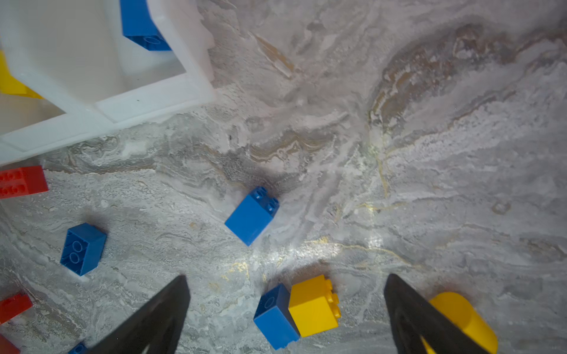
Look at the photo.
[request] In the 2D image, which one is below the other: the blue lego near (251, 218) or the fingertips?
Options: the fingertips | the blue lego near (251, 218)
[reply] the fingertips
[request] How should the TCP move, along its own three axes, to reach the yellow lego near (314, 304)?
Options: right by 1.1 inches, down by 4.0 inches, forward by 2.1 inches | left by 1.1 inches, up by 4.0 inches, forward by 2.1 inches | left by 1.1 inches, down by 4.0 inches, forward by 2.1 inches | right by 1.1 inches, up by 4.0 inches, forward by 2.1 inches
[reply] right by 1.1 inches, down by 4.0 inches, forward by 2.1 inches
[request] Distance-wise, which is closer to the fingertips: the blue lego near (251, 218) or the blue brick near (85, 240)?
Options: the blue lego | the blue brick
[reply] the blue lego
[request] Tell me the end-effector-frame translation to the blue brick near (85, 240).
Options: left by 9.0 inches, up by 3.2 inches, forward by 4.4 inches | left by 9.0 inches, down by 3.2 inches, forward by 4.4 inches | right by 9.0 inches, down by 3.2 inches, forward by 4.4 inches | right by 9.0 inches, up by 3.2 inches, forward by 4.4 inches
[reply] left by 9.0 inches, down by 3.2 inches, forward by 4.4 inches
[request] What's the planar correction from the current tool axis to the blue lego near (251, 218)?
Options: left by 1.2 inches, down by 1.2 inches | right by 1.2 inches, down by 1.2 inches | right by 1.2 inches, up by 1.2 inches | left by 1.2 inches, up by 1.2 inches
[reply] left by 1.2 inches, down by 1.2 inches
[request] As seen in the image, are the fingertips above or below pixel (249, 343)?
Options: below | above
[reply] above
